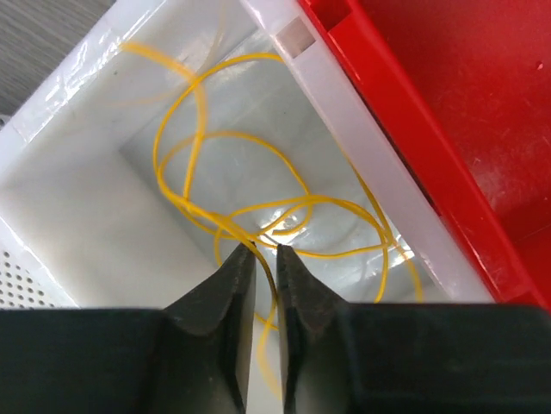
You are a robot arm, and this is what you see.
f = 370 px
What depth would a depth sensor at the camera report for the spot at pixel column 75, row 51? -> 3.8 inches
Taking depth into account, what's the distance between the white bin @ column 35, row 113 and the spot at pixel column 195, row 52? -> 2.2 inches
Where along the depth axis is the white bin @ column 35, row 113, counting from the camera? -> 4.1 inches
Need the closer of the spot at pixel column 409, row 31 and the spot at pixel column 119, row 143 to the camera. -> The spot at pixel column 409, row 31
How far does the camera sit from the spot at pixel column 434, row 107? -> 6.2 inches
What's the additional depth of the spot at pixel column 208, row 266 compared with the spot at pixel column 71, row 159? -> 2.3 inches
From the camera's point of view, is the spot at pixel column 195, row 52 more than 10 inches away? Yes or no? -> No
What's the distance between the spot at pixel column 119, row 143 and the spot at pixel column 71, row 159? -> 1.4 inches
